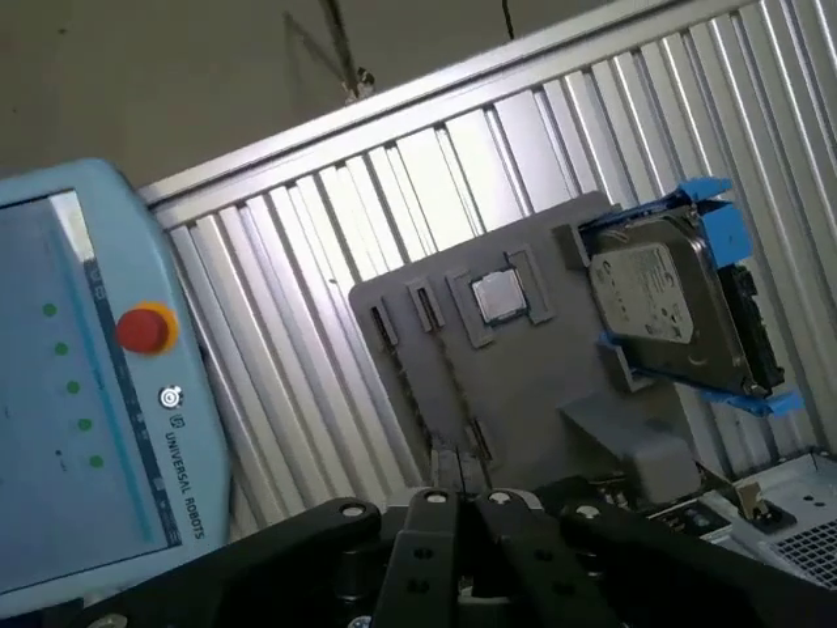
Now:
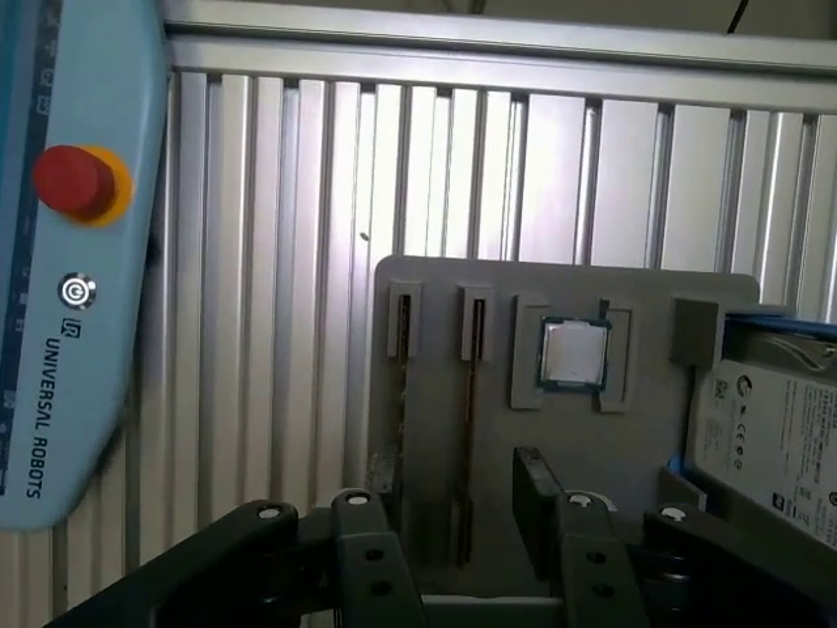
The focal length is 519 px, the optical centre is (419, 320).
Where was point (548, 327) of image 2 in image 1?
[474, 286]
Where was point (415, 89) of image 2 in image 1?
[321, 172]
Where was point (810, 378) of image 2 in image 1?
[627, 247]
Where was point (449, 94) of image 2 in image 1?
[344, 165]
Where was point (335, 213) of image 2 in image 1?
[306, 275]
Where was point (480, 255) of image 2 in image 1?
[412, 258]
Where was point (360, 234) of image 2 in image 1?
[329, 281]
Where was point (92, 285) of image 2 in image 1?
[178, 389]
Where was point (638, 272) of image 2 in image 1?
[519, 222]
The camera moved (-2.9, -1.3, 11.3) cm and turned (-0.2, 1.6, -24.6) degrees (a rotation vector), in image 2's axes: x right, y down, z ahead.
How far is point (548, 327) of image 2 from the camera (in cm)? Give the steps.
Same point in image 1: (474, 286)
Lens distortion: small
Corrected for the turn = (474, 286) rotated by (0.2, -1.6, 24.6) degrees = (469, 307)
Disparity in x = 469 - 548 = -79 px
Pixels from centre = 469 - 419 = 50 px
Depth = (focal length * move right - pixels from centre * move ahead) / disparity = (519 * (-2.9) - 50 * 11.3) / (-79) = (-1505.1 - 565) / (-79) = -2070.1 / (-79) = 26.2 cm
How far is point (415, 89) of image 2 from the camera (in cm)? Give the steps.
Same point in image 1: (321, 172)
Lens distortion: small
Corrected for the turn = (321, 172) rotated by (0.2, -1.6, 24.6) degrees = (378, 139)
Disparity in y = 139 - 89 = 50 px
Pixels from centre = 139 - 320 = -181 px
Depth = (focal length * move down - pixels from centre * move ahead) / disparity = (519 * (-1.3) - (-181) * 11.3) / 50 = (-674.7 - (-2045.3)) / 50 = 1370.6 / 50 = 27.4 cm
